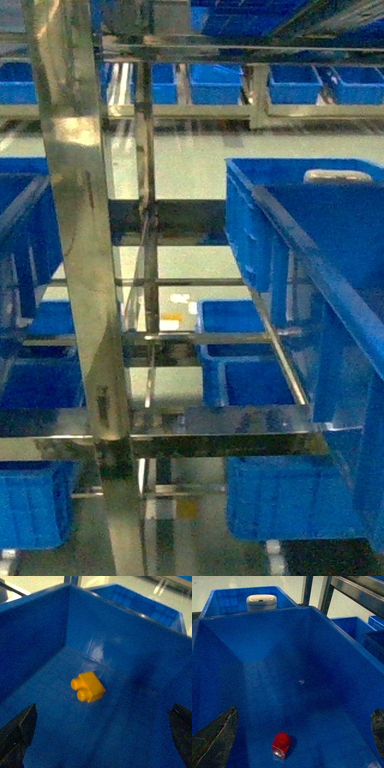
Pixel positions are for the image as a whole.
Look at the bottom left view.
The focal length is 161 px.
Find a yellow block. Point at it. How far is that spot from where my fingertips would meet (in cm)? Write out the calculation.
Where the fingertips would meet: at (102, 712), depth ≈ 10.0 cm
Yellow block: at (88, 687), depth ≈ 34.8 cm
Forward = object depth − fingertip depth = 34.8 − 10.0 = 24.8 cm
Right of the fingertips ≈ -0.9 cm
Down from the fingertips ≈ 0.4 cm
Total distance = √(forward² + right² + down²) = √(24.8² + (-0.9)² + 0.4²) = 24.8 cm
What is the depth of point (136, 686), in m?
0.432
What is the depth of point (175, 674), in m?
0.385
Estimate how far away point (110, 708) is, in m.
0.361
